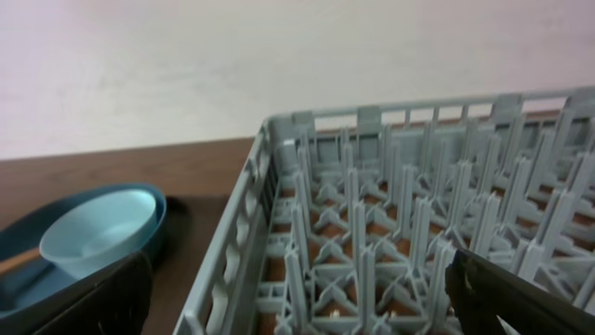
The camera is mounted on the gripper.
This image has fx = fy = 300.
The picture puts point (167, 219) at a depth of 41.7 cm.
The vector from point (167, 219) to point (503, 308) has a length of 41.5 cm.
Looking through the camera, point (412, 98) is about 58.4 cm away.
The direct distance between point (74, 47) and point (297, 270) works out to 62.0 cm.
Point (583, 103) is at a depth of 41.2 cm.
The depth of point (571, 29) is 52.1 cm.
